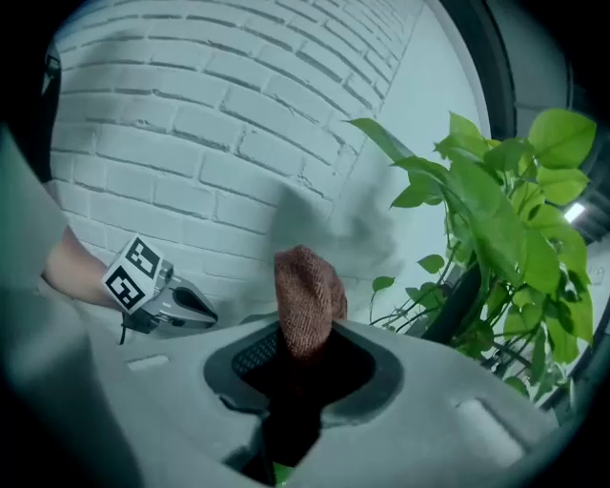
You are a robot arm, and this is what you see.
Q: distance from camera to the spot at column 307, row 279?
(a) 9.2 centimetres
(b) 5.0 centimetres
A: (a) 9.2 centimetres
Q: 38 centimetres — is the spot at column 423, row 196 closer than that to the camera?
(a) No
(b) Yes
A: (b) Yes
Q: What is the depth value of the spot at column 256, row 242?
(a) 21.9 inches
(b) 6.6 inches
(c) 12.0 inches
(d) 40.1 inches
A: (c) 12.0 inches
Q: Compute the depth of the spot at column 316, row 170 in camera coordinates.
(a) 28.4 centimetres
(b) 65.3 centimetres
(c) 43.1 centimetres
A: (a) 28.4 centimetres
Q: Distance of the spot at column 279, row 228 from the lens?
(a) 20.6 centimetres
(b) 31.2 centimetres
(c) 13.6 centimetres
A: (b) 31.2 centimetres
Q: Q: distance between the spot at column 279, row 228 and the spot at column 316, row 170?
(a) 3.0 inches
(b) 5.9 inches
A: (b) 5.9 inches
